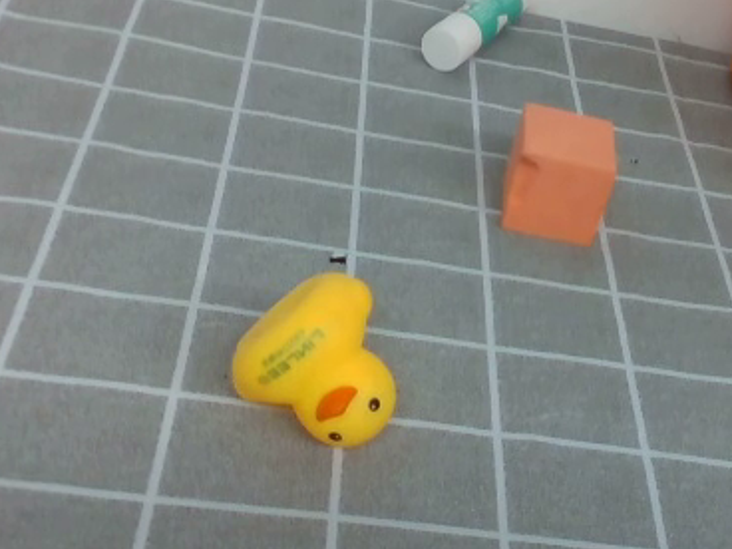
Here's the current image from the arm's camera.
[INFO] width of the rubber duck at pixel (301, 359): 44 mm
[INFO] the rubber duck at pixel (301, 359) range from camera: 336 mm
